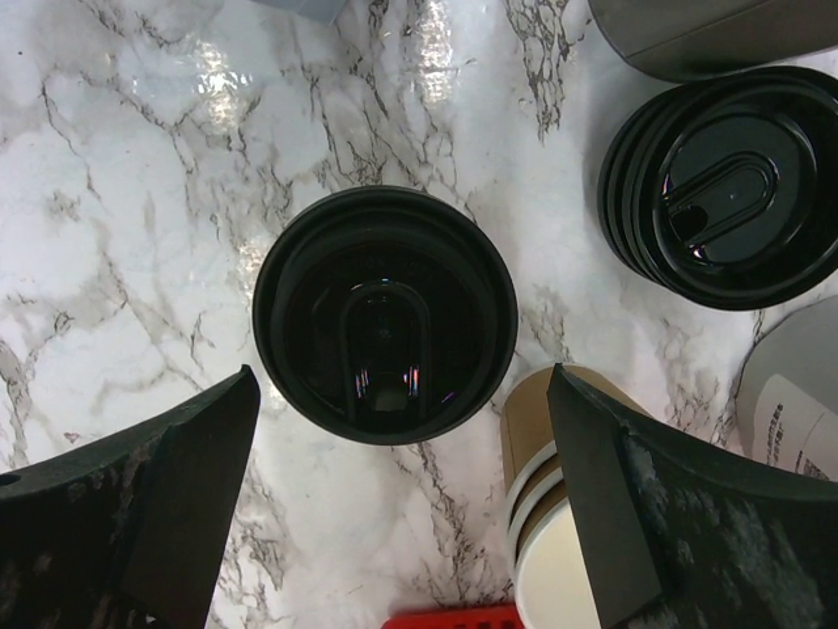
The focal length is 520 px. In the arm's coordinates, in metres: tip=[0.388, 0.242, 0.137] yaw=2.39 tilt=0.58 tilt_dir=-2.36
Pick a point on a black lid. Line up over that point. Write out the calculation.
Black lid: pixel (384, 315)
Spot straight below the gripper: (401, 362)
Error right in the image ≈ -0.005 m
Error up in the image ≈ 0.016 m
Image right, in the arm's axes = (cos(yaw), sin(yaw)) = (cos(2.39), sin(2.39)) = (-0.731, 0.683)
Image up, in the arm's axes = (-sin(yaw), cos(yaw)) = (-0.683, -0.731)
Move = error right · image right + error up · image up = -0.005 · (-0.731, 0.683) + 0.016 · (-0.683, -0.731) = (-0.007, -0.015) m
New position = tip + move = (0.388, 0.242) + (-0.007, -0.015) = (0.381, 0.227) m
Length of the move = √((-0.007)² + (-0.015)²) = 0.017 m
Lined up before the move (within 0.02 m)? 0.017 < 0.02, so yes
